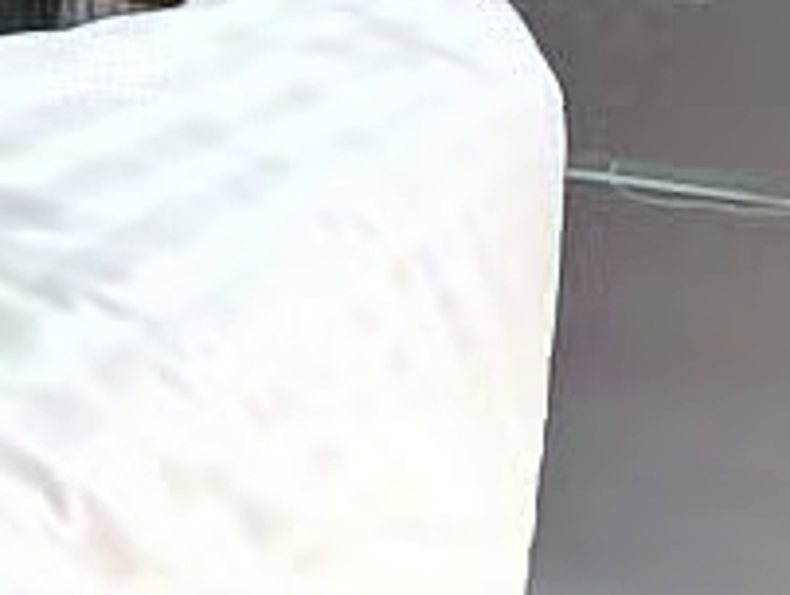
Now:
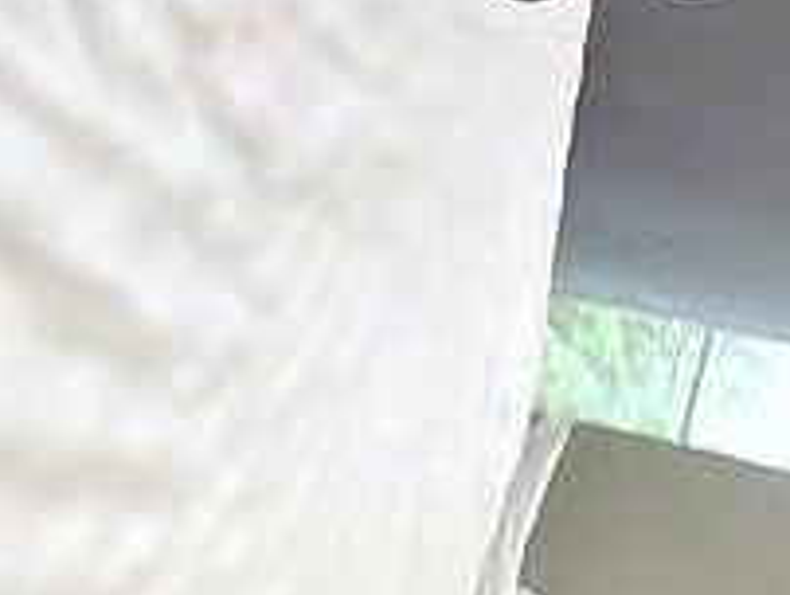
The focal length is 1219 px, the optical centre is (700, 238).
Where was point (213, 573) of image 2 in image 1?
out of view
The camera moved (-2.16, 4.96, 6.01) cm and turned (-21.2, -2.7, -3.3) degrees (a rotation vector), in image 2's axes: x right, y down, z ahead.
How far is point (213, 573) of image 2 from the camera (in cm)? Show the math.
Same point in image 1: out of view, so can't triangulate
Estimated depth ≈ 49.9 cm
